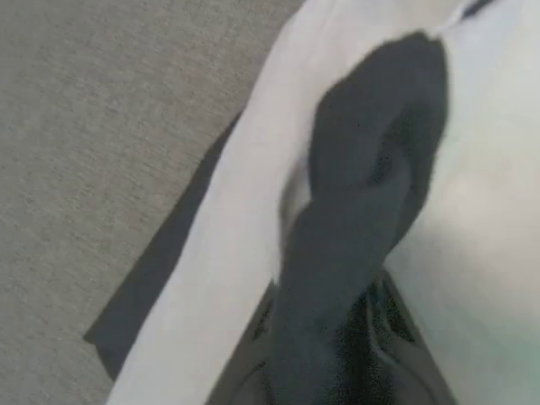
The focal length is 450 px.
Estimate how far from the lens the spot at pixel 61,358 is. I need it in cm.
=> roughly 14.4 centimetres
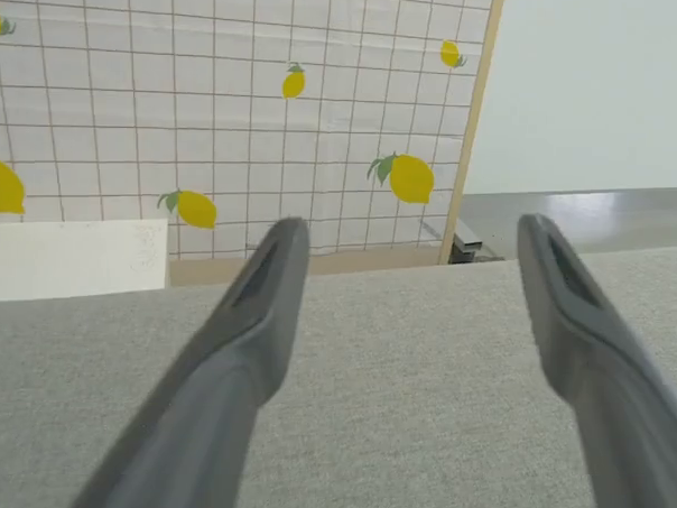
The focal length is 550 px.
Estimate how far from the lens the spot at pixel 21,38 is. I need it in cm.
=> roughly 65.8 centimetres
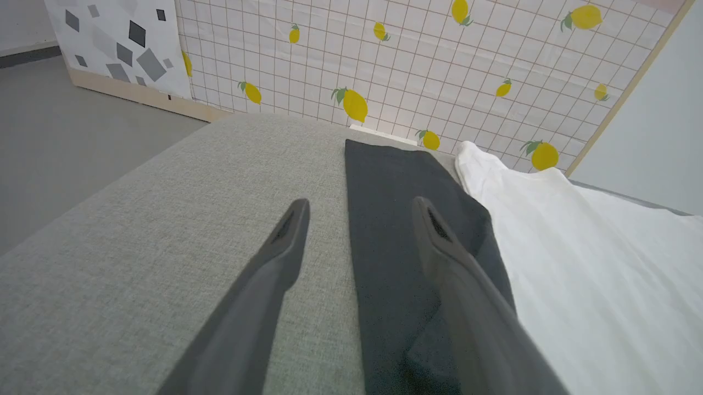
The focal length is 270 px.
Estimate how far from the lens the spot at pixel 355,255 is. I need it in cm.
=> roughly 18.9 centimetres
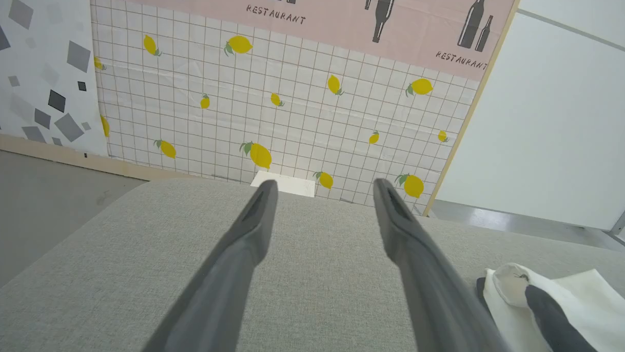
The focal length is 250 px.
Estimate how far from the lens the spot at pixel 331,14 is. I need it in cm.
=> roughly 72.9 centimetres
